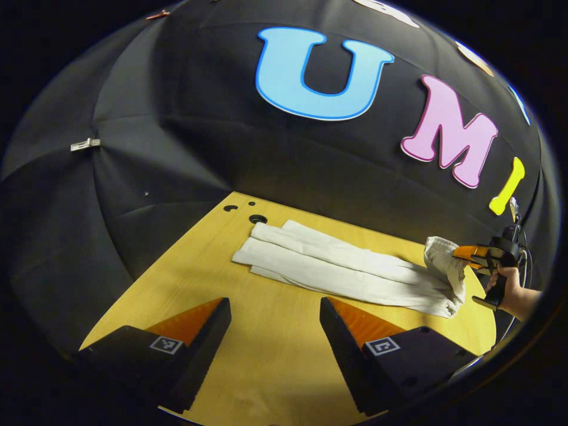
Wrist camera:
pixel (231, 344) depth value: 21.7 centimetres
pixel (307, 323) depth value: 28.5 centimetres
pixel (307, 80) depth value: 33.7 centimetres
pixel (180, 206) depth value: 64.4 centimetres
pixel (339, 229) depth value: 60.5 centimetres
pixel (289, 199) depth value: 62.7 centimetres
